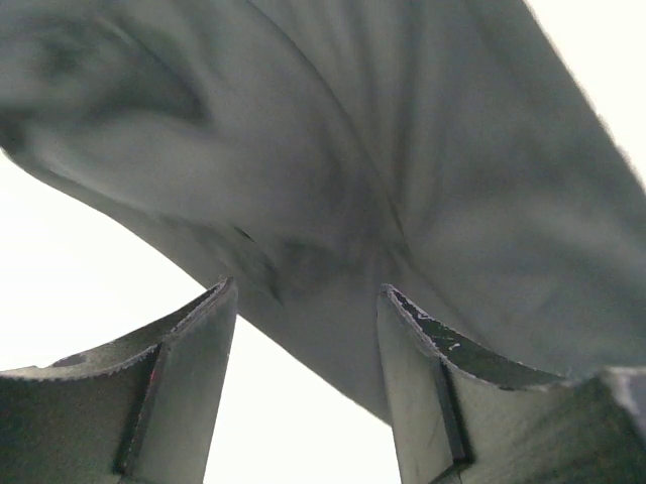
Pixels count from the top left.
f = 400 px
Behind pixel [153, 361], at a greater camera distance, sits pixel [282, 133], by 5 in.
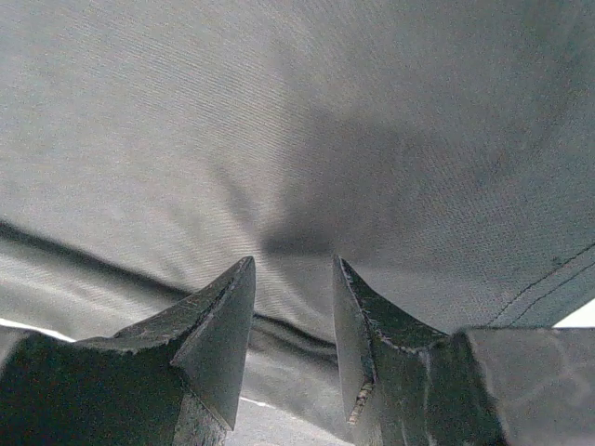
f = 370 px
Behind pixel [208, 408], at a greater camera distance, sits pixel [487, 256], by 2 in.
